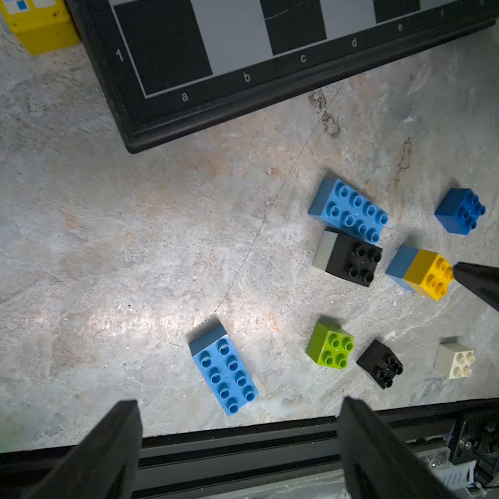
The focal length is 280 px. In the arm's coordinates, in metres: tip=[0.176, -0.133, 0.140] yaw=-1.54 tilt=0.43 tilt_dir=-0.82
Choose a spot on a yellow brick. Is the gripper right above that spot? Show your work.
Yellow brick: at (38, 22)
Going straight down, the gripper lands at: (183, 291)
Offset right in the image: about -0.070 m
Offset up in the image: about 0.148 m
Image right, in the arm's axes = (cos(yaw), sin(yaw)) = (cos(-1.54), sin(-1.54)) = (0.031, -1.000)
Image up, in the arm's axes = (-sin(yaw), cos(yaw)) = (1.000, 0.031)
Move = offset right * image right + offset up * image up = -0.070 * (0.031, -1.000) + 0.148 * (1.000, 0.031) = (0.146, 0.075) m
Target = tip + move = (0.176, -0.133) + (0.146, 0.075) = (0.322, -0.058) m
Distance to move = sqrt(0.146^2 + 0.075^2) = 0.164 m
Lined up (within 0.02 m)? 0.164 >= 0.02, so no
